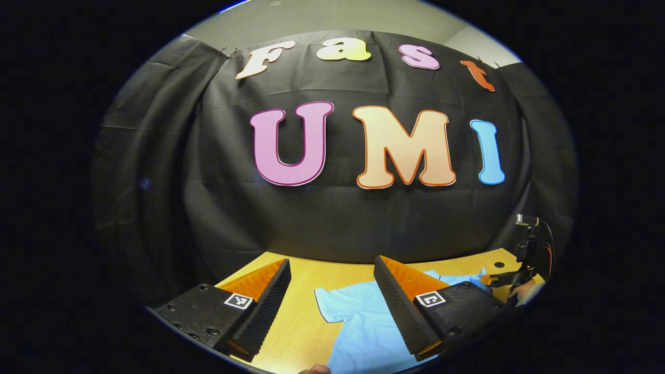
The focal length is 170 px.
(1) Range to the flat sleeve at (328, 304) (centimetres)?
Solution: roughly 31.9 centimetres
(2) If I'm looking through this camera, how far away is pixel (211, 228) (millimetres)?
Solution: roughly 590 millimetres
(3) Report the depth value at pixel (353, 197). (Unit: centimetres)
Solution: roughly 49.3 centimetres
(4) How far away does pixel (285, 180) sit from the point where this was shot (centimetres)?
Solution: roughly 51.9 centimetres
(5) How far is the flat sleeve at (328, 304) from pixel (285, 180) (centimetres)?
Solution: roughly 43.3 centimetres
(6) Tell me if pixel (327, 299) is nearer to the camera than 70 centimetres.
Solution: yes
